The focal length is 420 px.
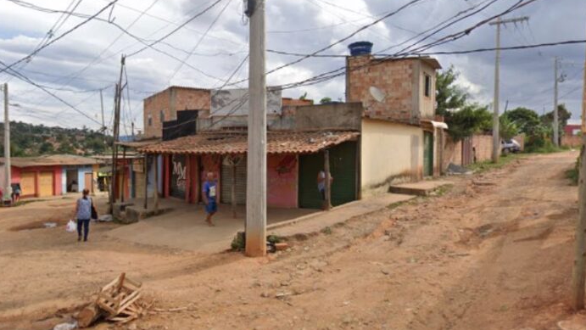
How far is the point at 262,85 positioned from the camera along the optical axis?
9288 mm

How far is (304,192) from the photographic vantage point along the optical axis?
15.3 m

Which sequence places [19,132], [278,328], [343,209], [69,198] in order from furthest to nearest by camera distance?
[19,132] > [69,198] > [343,209] > [278,328]

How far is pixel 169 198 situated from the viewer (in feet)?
65.5

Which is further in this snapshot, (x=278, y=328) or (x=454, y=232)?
(x=454, y=232)

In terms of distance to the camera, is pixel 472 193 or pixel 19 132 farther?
pixel 19 132

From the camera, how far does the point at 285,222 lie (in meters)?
11.7

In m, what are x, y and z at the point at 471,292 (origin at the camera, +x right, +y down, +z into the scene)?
(2.64, 1.88, 6.18)

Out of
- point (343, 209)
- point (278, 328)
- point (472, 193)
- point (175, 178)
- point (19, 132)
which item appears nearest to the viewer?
point (278, 328)

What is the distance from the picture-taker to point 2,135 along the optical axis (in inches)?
2053

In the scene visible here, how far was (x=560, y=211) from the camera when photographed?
35.2ft

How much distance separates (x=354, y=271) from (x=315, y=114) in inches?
356

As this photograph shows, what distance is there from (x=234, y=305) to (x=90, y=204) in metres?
8.59

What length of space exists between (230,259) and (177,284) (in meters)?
1.72

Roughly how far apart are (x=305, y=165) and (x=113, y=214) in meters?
9.33

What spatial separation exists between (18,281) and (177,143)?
9.38m

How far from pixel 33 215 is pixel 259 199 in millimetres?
19301

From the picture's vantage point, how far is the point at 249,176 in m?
9.33

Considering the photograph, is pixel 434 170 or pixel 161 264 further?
pixel 434 170

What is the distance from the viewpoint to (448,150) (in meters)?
26.6

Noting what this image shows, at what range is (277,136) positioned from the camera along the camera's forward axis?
15941mm

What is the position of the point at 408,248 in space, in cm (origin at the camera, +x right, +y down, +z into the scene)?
(252, 183, 913)

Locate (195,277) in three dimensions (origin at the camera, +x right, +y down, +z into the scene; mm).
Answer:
(-1884, 2182, 8231)
